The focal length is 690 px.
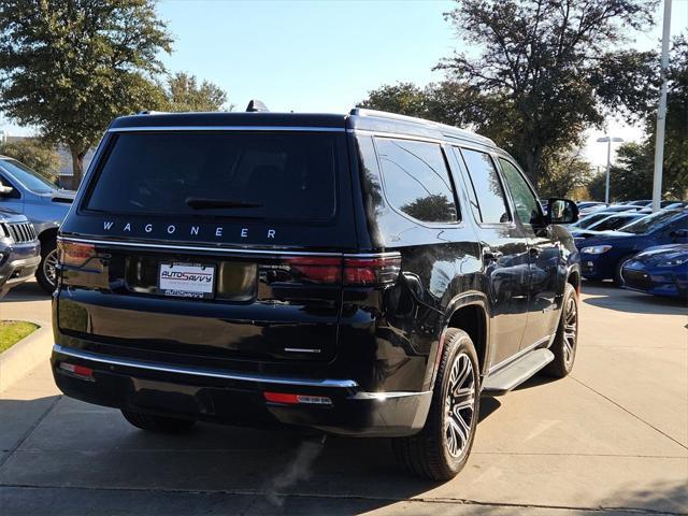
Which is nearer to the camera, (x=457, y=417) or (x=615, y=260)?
(x=457, y=417)

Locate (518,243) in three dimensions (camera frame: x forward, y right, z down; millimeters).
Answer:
(4891, 1234, -103)

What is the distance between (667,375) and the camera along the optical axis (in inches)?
258

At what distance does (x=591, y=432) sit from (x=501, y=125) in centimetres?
2663

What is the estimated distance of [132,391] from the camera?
3408 millimetres

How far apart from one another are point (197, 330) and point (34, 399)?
8.81 ft

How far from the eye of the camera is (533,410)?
5359mm

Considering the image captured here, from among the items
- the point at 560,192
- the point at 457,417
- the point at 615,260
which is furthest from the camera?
the point at 560,192

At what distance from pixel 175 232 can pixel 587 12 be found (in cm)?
2774

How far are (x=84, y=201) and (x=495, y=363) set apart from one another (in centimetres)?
274

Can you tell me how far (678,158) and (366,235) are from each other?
97.8 ft

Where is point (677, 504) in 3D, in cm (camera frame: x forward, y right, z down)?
(375, 181, 134)

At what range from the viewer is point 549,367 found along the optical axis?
629 cm

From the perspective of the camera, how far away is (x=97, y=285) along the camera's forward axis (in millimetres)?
3523

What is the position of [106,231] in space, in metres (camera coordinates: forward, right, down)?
(3.53, -1.21, -0.13)

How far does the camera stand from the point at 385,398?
3.22 meters

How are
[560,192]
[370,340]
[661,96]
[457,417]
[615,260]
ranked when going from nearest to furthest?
[370,340], [457,417], [615,260], [661,96], [560,192]

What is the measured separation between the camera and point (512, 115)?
2959 cm

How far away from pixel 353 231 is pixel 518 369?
2314 mm

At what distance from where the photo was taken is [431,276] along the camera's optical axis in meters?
3.51

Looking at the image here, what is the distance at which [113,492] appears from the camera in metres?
3.71

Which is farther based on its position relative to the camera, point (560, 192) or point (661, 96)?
point (560, 192)
